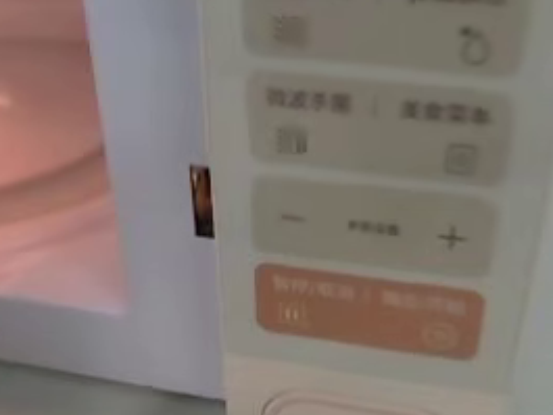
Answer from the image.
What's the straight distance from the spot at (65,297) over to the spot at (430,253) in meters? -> About 0.15 m.
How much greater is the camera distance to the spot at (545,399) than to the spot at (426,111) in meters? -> About 0.12 m.
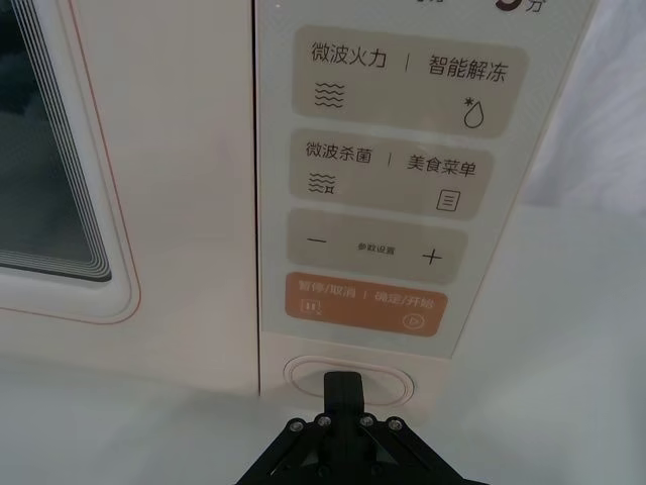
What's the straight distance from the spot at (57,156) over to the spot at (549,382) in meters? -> About 0.27 m.
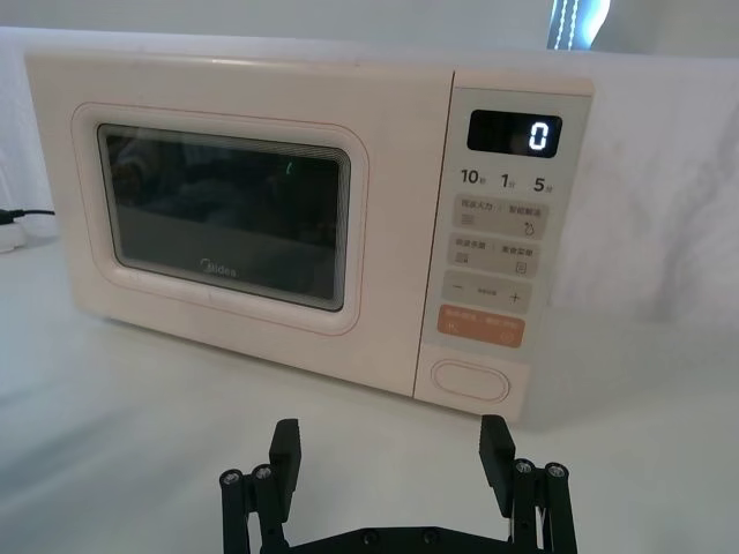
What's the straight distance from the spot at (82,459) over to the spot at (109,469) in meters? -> About 0.02 m.
